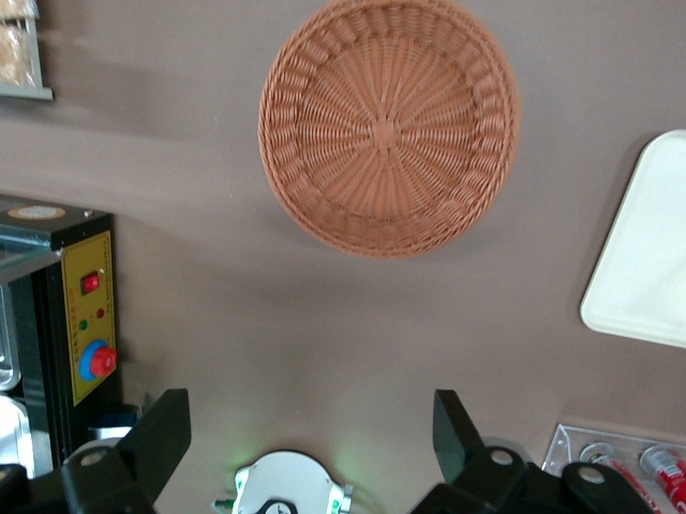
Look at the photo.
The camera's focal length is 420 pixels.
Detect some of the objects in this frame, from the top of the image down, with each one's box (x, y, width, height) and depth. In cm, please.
round wicker basket: [258, 0, 262, 259], 50.6 cm
gray metal rack: [0, 18, 54, 83], 51.6 cm
white plastic tray: [581, 131, 105, 217], 55.1 cm
black and yellow machine: [0, 195, 121, 282], 53.4 cm

